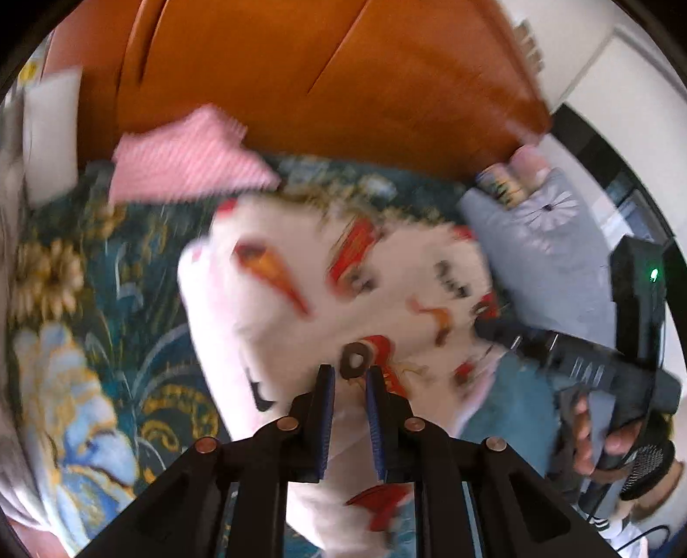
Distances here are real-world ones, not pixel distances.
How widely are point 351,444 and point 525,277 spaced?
51.1 centimetres

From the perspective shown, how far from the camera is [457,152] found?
0.692 m

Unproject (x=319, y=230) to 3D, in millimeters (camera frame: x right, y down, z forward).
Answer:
(-17, -34, 188)

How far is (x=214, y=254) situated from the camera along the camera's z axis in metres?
0.148

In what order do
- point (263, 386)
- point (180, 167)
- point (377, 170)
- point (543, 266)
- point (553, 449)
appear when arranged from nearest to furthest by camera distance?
point (263, 386)
point (180, 167)
point (553, 449)
point (543, 266)
point (377, 170)

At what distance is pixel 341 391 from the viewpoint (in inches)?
5.08

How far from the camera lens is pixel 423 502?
0.145ft

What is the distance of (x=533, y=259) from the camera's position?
448 mm

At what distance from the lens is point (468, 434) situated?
0.245m

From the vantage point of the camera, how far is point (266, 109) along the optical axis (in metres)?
0.330

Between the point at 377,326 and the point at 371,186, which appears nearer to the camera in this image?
the point at 377,326

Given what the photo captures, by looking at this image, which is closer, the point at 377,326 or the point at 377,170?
the point at 377,326

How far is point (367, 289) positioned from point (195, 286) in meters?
0.112

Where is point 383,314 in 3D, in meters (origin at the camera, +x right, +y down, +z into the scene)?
(0.026, 0.024, 0.175)

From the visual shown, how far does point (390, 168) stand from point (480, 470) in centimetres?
63.3

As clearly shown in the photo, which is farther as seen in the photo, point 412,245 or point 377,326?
point 412,245

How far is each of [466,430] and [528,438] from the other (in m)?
0.161

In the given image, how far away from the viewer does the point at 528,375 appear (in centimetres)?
37.8

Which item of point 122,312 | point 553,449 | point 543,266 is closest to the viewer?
point 122,312

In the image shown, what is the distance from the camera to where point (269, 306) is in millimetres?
132

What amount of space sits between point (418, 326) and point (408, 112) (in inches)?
19.50

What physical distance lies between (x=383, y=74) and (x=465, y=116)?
0.331 metres

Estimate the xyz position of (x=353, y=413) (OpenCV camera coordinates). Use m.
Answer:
(0.005, 0.068, 0.124)
